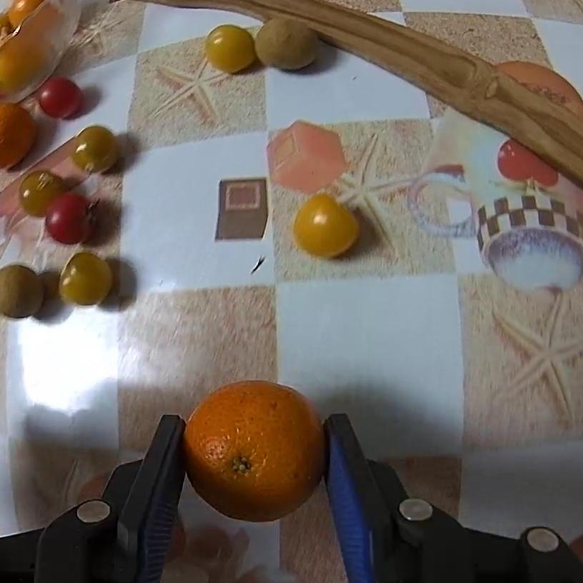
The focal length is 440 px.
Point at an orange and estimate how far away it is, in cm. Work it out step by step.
Position in the image: (254, 448)
Opposite edges: (184, 451), (324, 451)
Apparent size = 324 - 184 = 140 px
Physical size ≈ 3.4 cm
Depth = focal length · physical size / apparent size = 440 · 3.4 / 140 = 10.7 cm
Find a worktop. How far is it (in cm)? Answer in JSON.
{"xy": [406, 330], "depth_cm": 14.7}
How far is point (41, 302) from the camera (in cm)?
18.1
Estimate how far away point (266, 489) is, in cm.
9.8
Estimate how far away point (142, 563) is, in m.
0.064
